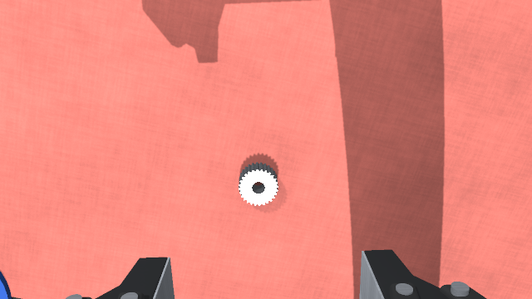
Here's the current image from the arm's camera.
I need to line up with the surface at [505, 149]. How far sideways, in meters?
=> 0.153 meters to the right to line up with the surface at [505, 149].
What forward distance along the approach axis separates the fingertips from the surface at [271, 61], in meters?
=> Roughly 0.128 meters ahead of the tips.
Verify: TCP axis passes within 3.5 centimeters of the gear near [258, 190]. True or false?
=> true
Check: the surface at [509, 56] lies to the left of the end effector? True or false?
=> false
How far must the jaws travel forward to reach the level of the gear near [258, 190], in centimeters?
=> I'd say 12.1 centimeters.
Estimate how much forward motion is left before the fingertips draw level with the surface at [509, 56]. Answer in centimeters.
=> 13.1 centimeters in the pointing direction.
